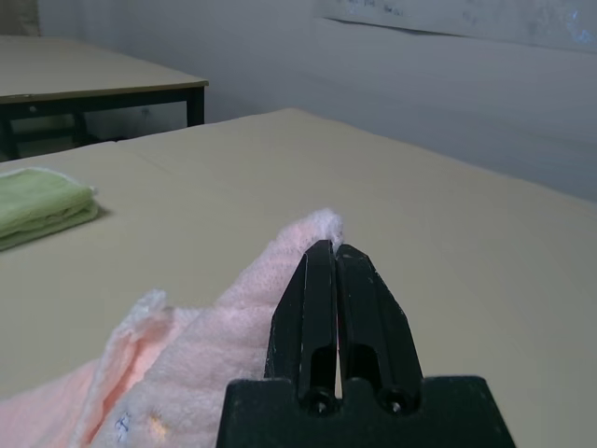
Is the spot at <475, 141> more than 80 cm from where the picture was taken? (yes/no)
yes
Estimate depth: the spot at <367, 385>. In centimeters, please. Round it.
Around 7 cm.
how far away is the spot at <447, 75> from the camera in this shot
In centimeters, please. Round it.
Looks like 126 cm.
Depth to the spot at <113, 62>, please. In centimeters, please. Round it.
Around 153 cm.
